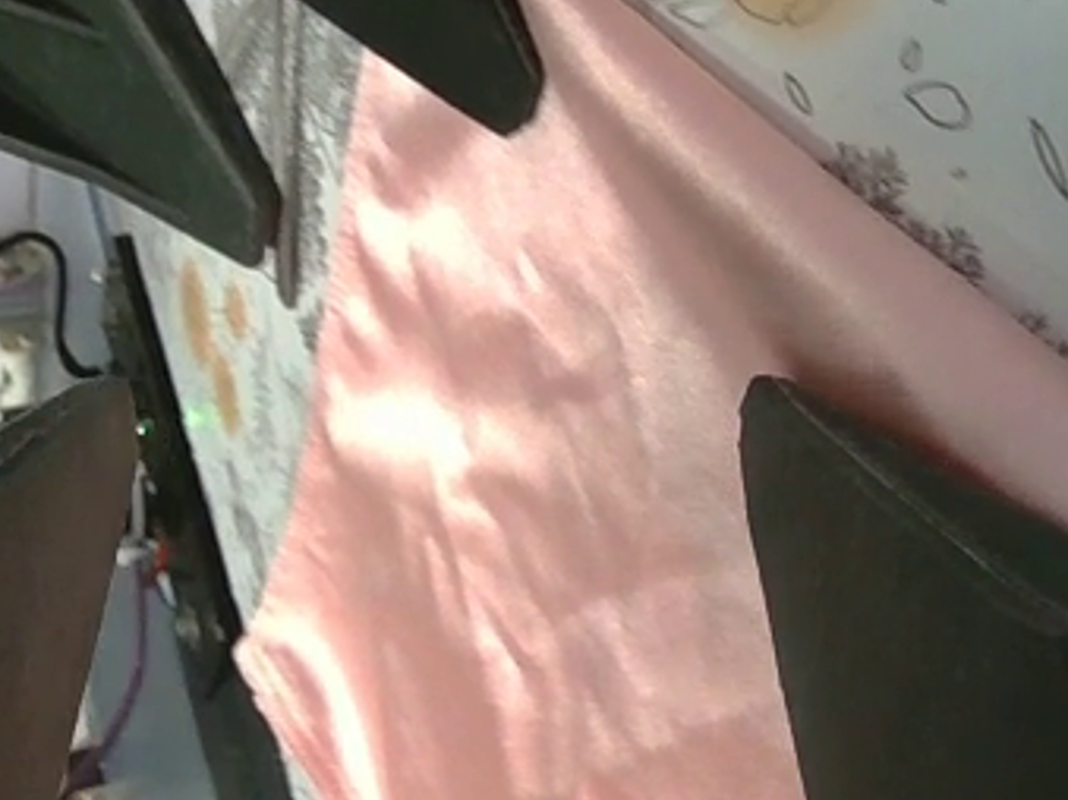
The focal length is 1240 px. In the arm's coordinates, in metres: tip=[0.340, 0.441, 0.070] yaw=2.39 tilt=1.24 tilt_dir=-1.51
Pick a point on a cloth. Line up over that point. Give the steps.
Cloth: pixel (511, 650)
Where the gripper would land: (737, 363)
Offset right in the image ≈ -0.063 m
Offset up in the image ≈ -0.071 m
Image right, in the arm's axes = (cos(yaw), sin(yaw)) = (cos(2.39), sin(2.39)) = (-0.731, 0.683)
Image up, in the arm's axes = (-sin(yaw), cos(yaw)) = (-0.683, -0.731)
Move = offset right × image right + offset up × image up = -0.063 × (-0.731, 0.683) + (-0.071) × (-0.683, -0.731) = (0.095, 0.009) m
Goal = tip + move = (0.340, 0.441) + (0.095, 0.009) = (0.435, 0.450) m
Distance to move = √(0.095² + 0.009²) = 0.095 m
Lined up before the move (within 0.02 m)? 0.095 ≥ 0.02, so no
